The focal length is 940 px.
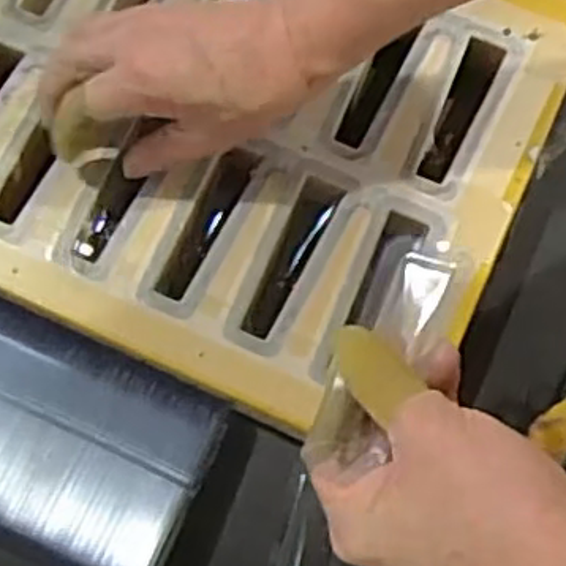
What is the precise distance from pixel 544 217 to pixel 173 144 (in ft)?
0.702

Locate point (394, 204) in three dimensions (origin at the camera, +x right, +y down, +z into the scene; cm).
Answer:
(6.0, -4.2, 50.5)

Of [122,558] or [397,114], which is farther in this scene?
[397,114]

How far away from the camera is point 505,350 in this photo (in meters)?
0.516

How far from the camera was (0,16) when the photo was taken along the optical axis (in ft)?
1.760

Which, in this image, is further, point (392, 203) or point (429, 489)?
point (392, 203)

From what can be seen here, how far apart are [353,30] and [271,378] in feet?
0.569

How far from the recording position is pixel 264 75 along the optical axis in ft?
1.440

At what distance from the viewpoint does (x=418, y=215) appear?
50.4 cm

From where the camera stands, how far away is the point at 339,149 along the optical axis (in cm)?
51.4

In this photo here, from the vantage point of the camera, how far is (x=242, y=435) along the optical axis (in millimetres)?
499

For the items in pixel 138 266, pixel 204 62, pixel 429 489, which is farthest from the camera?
pixel 138 266

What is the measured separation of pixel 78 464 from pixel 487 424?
0.223 meters

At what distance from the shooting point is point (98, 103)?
449mm

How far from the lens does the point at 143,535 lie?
46.0 cm

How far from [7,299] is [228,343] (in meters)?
0.119

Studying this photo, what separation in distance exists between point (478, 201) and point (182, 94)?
17.1 cm

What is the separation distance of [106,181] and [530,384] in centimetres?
25.4

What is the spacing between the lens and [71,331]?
1.603 ft

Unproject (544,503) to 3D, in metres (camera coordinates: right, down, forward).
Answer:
(0.089, 0.075, 0.322)

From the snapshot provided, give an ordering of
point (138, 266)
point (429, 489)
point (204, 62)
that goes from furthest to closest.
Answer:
point (138, 266) > point (204, 62) > point (429, 489)

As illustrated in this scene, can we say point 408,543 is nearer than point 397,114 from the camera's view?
Yes

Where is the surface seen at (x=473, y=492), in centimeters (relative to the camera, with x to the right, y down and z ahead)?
(6.5, 7.1, 32.3)
